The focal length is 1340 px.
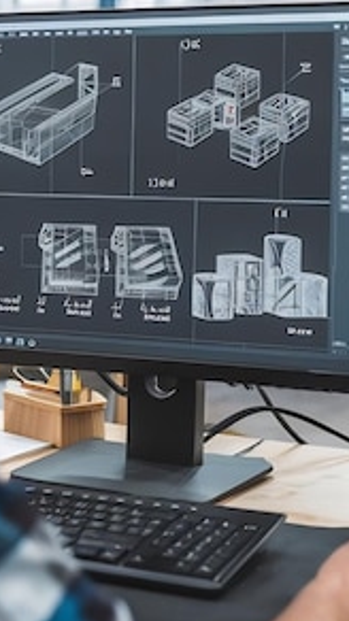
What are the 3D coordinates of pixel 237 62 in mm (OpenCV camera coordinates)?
(62, -246, 1325)

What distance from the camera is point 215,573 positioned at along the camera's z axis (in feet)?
3.51

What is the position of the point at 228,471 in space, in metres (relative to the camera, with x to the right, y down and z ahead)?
(0.06, 0.17, 1.44)

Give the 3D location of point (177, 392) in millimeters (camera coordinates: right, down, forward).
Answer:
(3, 88, 1454)

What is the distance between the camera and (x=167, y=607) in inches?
40.6

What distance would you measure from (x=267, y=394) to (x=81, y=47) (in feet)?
2.01

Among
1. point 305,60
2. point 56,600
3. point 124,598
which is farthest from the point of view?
point 305,60

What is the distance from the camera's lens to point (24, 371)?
169cm

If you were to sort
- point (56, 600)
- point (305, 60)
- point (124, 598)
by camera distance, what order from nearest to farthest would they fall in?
point (56, 600) < point (124, 598) < point (305, 60)

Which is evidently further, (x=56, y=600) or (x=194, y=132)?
(x=194, y=132)

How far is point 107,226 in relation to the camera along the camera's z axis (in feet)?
4.55

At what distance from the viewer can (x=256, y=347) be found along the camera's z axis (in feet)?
4.40

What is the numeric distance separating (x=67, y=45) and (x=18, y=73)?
0.06m

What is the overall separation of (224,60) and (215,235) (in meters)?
0.17

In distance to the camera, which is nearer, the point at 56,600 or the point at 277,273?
the point at 56,600

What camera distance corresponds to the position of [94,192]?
1392 mm

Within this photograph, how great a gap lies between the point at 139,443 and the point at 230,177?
0.32 meters

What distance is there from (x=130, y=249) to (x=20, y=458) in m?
0.30

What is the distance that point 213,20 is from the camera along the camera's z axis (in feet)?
4.36

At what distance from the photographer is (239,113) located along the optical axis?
1.33m

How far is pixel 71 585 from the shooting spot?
2.11 feet

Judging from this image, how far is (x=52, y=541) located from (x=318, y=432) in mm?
1275
